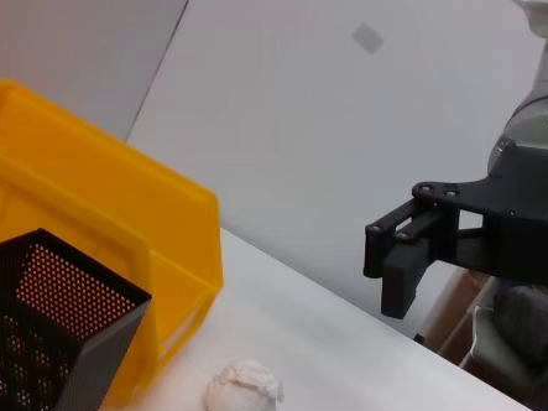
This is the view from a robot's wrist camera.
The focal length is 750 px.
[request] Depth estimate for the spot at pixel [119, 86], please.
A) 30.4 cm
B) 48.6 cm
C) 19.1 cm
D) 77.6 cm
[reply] D
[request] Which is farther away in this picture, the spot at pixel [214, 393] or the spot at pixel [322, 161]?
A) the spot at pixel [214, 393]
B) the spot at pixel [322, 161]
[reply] B
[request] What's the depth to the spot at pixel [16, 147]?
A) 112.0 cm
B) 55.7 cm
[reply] B
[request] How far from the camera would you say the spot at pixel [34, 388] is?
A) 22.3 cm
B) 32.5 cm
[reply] B
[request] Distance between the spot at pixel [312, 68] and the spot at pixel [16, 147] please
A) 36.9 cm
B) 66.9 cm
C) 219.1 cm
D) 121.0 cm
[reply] A
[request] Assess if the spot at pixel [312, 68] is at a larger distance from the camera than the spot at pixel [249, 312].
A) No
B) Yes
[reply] B
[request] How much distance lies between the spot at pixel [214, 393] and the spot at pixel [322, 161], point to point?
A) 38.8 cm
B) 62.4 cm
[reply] A
